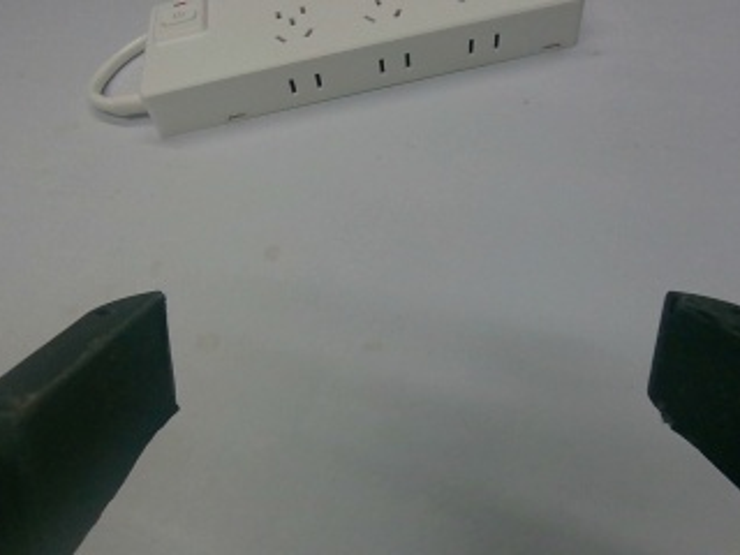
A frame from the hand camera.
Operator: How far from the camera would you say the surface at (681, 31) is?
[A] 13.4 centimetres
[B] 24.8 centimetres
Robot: [B] 24.8 centimetres
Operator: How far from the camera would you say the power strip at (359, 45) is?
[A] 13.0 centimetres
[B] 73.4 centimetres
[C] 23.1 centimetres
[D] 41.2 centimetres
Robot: [C] 23.1 centimetres
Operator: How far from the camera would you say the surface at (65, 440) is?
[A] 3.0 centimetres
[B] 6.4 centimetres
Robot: [B] 6.4 centimetres
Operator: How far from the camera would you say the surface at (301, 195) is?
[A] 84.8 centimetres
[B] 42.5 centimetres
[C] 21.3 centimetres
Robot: [C] 21.3 centimetres
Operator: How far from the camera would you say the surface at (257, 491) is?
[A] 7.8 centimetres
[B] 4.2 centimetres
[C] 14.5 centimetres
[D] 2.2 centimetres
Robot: [C] 14.5 centimetres
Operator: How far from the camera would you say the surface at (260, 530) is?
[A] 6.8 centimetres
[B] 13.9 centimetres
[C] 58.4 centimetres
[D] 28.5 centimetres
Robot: [B] 13.9 centimetres
